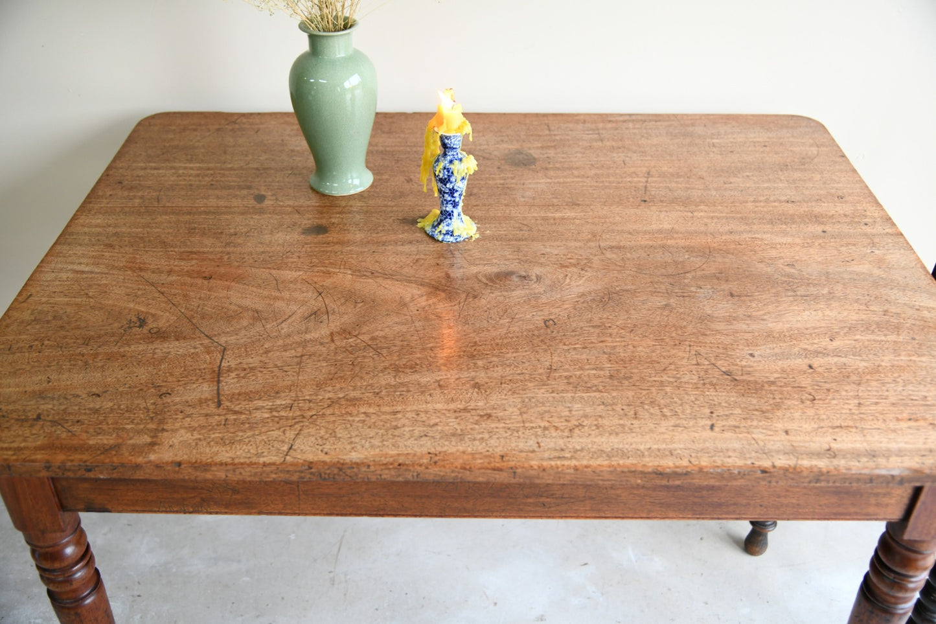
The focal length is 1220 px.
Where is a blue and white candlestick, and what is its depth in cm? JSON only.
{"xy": [450, 193], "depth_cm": 179.3}
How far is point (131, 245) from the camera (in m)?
1.808
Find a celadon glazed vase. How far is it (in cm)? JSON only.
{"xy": [334, 109], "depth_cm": 183.8}
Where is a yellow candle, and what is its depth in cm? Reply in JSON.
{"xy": [439, 126], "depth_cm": 176.3}
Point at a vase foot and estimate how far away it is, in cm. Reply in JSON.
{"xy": [341, 184], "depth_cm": 192.1}
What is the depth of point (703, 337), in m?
1.646
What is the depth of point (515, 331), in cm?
165.4
